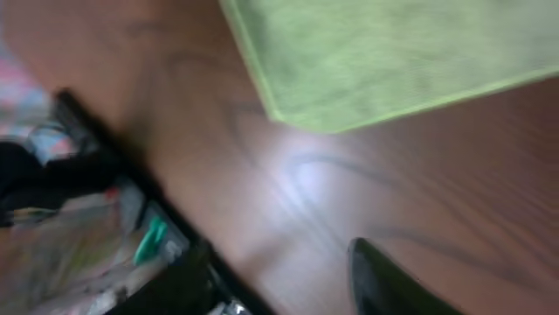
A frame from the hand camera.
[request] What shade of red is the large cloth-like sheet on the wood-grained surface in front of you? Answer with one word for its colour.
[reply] Green
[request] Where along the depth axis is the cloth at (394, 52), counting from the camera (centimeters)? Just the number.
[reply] 21.7
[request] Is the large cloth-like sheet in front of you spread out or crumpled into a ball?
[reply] It is spread out flat.
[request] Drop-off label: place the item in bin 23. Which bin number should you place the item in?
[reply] The item should go in bin 23.
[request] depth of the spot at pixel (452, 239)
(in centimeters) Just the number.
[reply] 21.2
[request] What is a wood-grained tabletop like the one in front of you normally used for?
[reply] It is normally used for putting things on and working at.
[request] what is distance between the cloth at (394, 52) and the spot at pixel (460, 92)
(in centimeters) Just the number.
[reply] 5.5
